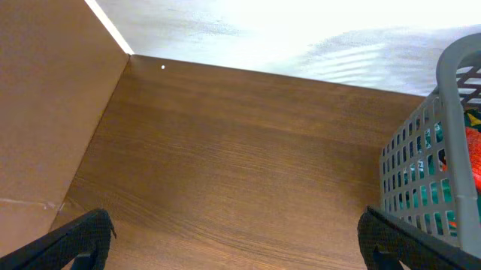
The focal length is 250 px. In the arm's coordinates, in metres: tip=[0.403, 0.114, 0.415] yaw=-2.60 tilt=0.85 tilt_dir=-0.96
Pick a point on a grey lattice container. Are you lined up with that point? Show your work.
Grey lattice container: at (428, 190)
Where the gripper would land if lowered vertically: (258, 233)
Error right in the image ≈ 0.210 m
Error up in the image ≈ 0.046 m
Image right, in the arm's axes = (cos(yaw), sin(yaw)) = (cos(-2.60), sin(-2.60)) = (-0.857, -0.516)
Image up, in the arm's axes = (-sin(yaw), cos(yaw)) = (0.516, -0.857)
Move = error right × image right + error up × image up = 0.210 × (-0.857, -0.516) + 0.046 × (0.516, -0.857) = (-0.156, -0.148) m
Goal = tip + move = (0.403, 0.114) + (-0.156, -0.148) = (0.247, -0.034) m
Distance to move = √((-0.156)² + (-0.148)²) = 0.215 m
Lined up (within 0.02 m)? 0.215 ≥ 0.02, so no
